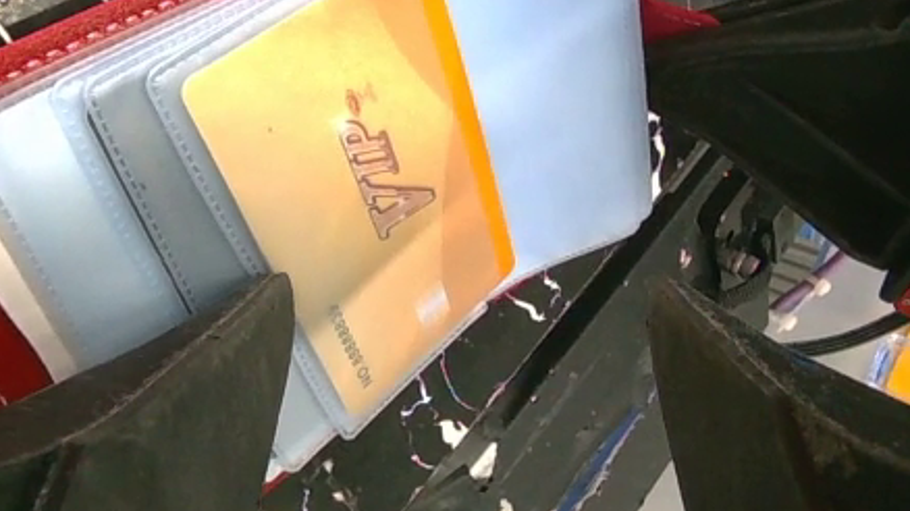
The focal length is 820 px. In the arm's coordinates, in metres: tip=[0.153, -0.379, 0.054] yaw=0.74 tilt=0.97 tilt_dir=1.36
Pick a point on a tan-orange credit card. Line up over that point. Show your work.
Tan-orange credit card: pixel (362, 181)
Where the gripper would land: (379, 257)
Gap right in the image ≈ -0.004 m
Gap up in the image ≈ 0.017 m
Image right, in the arm's axes = (cos(yaw), sin(yaw)) = (cos(0.74), sin(0.74)) = (0.738, 0.674)
Image up, in the arm's axes = (-sin(yaw), cos(yaw)) = (-0.674, 0.738)
Move = gap right × image right + gap up × image up = -0.004 × (0.738, 0.674) + 0.017 × (-0.674, 0.738) = (-0.014, 0.010) m
Target = tip + move = (0.153, -0.379) + (-0.014, 0.010) = (0.139, -0.369) m
Length of the move = √((-0.014)² + 0.010²) = 0.017 m
Lined up already (within 0.02 m)? 0.017 < 0.02, so yes
